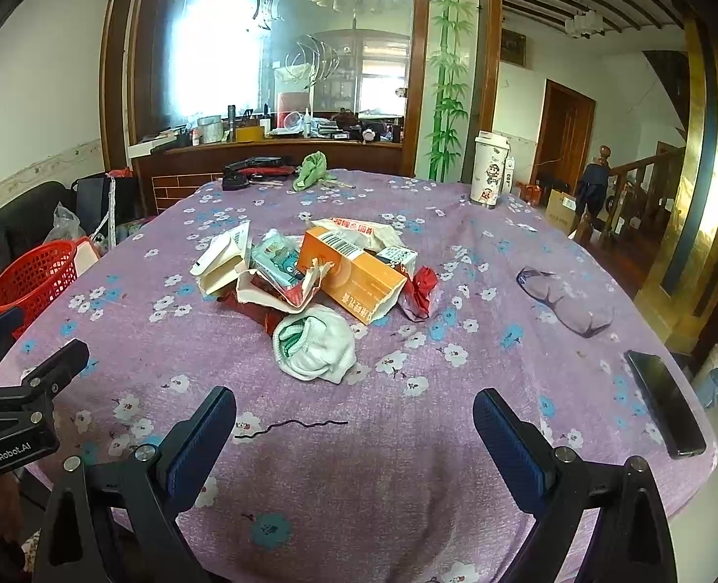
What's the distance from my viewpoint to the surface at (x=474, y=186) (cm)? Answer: It's 66.9cm away.
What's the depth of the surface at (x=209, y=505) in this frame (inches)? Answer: Depth: 4.8in.
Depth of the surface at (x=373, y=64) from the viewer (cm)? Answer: 88.6cm, roughly.
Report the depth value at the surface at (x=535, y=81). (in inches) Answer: 119.8in or so.
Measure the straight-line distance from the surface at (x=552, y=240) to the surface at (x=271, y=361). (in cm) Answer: It comes to 56.6cm.
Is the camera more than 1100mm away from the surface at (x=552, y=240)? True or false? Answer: false
